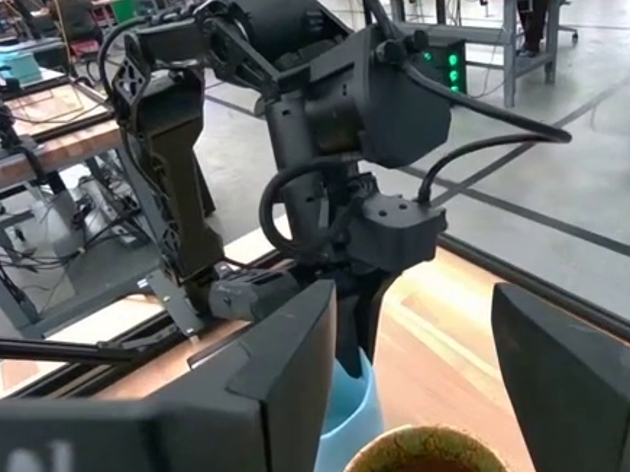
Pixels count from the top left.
Prompt: Approach-axis distance from fingertips to the light blue mug at pixel column 354, row 424, please. In cm, please.
Response: 14.0 centimeters

Prompt: Gripper needs to go left or right to reach the light blue mug at pixel column 354, row 424?
Response: Left

Prompt: Looking at the wrist feed, should the fingers be moved up or down to point at the light blue mug at pixel column 354, row 424?
Response: Down

